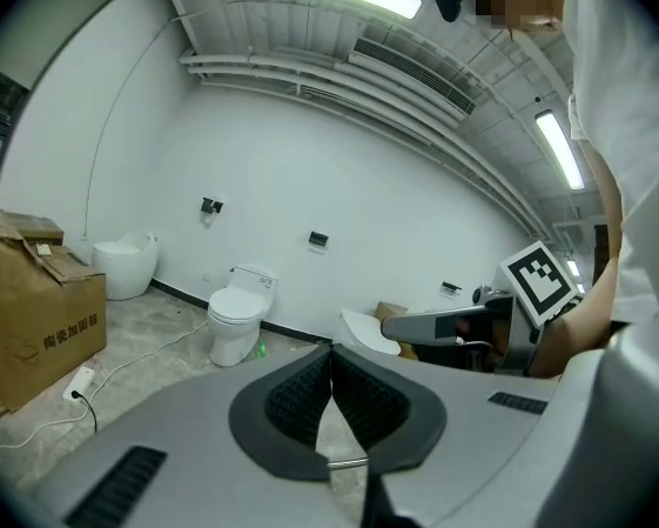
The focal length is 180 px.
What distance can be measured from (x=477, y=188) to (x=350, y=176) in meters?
2.003

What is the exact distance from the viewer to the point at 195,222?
1596mm

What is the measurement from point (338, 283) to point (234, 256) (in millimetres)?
1125

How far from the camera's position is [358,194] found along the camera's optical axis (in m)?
1.828

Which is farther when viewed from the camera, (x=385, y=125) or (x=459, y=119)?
(x=385, y=125)

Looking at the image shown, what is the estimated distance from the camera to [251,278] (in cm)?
143.4

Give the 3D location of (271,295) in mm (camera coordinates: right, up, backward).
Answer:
(-484, -269, -1452)

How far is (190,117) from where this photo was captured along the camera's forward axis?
1.438 meters

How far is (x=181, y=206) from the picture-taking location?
154.8 centimetres

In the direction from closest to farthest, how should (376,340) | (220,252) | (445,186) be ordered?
(376,340), (220,252), (445,186)

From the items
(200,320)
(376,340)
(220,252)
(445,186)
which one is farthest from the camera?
(445,186)

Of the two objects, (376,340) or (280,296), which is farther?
(280,296)

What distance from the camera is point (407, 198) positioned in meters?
1.909

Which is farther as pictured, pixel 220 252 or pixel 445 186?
pixel 445 186

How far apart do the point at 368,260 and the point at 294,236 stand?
82.6 centimetres

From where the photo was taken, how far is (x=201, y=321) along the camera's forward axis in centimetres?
143.8

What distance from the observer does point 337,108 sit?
166.8 centimetres

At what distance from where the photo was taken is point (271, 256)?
1.758 m

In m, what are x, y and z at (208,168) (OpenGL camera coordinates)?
(-1.309, 1.021, -1.563)

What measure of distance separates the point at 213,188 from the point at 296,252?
1.132m

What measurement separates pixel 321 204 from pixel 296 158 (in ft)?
1.878

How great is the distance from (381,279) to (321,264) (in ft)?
2.277

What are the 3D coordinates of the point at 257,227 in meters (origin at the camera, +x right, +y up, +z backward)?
(-0.727, 0.367, -1.710)
